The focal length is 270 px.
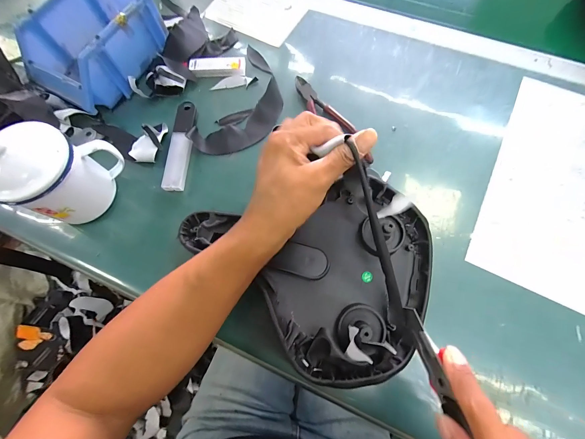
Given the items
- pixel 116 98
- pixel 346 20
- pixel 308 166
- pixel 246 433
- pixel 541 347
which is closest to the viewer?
pixel 308 166

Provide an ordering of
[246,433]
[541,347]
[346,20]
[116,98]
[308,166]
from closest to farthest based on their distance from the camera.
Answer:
[308,166], [541,347], [246,433], [116,98], [346,20]

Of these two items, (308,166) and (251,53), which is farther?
(251,53)

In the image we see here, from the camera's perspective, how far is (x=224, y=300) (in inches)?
8.37

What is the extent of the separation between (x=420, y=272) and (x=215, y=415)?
1.149 feet

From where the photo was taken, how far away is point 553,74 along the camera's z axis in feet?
1.248

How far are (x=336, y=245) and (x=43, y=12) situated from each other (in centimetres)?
49.0

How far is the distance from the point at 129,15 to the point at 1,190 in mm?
258

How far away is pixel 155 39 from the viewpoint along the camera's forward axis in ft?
1.258

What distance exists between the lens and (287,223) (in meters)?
0.198

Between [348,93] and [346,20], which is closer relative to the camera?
[348,93]

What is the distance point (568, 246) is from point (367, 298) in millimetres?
259

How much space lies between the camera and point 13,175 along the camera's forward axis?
0.249 m

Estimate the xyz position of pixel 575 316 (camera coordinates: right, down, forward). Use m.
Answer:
(0.296, 0.102, 0.278)

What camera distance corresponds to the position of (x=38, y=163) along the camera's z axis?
0.800ft

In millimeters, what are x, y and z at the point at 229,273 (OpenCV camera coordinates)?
(-48, 42, 203)

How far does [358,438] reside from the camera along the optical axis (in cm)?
36.6

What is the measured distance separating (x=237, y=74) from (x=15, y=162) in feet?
0.917

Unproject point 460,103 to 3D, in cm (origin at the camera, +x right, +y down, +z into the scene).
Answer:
(23.3, -16.2, 36.9)

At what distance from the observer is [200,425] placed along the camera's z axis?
14.76 inches

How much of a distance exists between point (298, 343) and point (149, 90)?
1.311 feet

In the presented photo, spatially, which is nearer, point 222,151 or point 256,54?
point 222,151

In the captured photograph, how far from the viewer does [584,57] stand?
46.1cm
